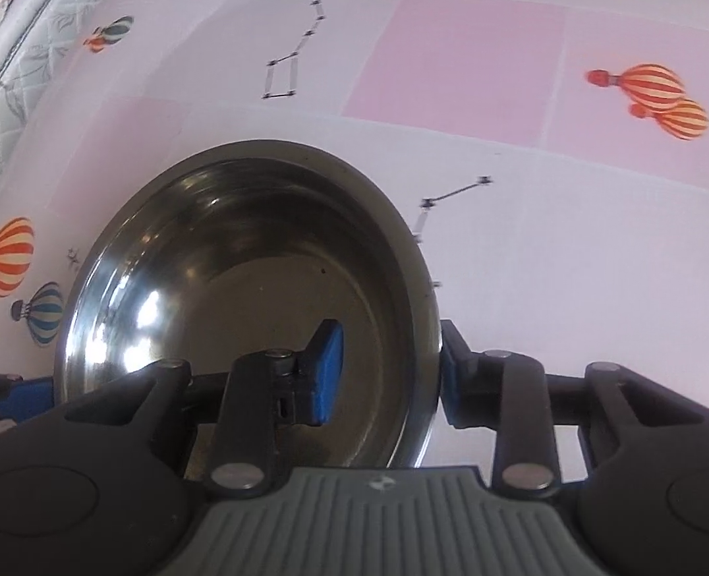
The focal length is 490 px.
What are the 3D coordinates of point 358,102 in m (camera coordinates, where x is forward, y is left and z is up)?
(0.233, -0.001, 0.092)

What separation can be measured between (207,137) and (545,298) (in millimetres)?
198

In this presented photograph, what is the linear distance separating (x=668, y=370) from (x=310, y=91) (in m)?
0.22

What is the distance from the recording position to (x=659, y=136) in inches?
6.91

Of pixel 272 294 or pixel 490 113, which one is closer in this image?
pixel 272 294

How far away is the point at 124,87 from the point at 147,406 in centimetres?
30.8

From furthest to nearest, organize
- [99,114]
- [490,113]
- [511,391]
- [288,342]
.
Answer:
1. [99,114]
2. [490,113]
3. [288,342]
4. [511,391]

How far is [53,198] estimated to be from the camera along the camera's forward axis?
29.6cm

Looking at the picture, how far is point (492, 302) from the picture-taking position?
0.604ft

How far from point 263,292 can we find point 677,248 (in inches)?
6.30

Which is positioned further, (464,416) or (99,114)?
(99,114)

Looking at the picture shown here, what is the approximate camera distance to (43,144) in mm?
323

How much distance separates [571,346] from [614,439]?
0.11 metres

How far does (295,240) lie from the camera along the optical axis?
0.579 feet

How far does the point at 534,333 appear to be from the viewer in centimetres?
17.5

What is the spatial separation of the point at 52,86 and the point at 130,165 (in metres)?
0.18

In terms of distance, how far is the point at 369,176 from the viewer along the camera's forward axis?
0.22 meters

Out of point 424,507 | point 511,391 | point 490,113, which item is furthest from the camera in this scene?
point 490,113

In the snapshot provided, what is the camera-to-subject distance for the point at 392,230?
5.46 inches

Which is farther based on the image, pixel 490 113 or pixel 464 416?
pixel 490 113

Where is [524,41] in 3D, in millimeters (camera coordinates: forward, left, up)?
(212, -84, 121)

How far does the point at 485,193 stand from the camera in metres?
0.20

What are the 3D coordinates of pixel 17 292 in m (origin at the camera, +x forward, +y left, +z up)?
(0.285, 0.234, -0.012)
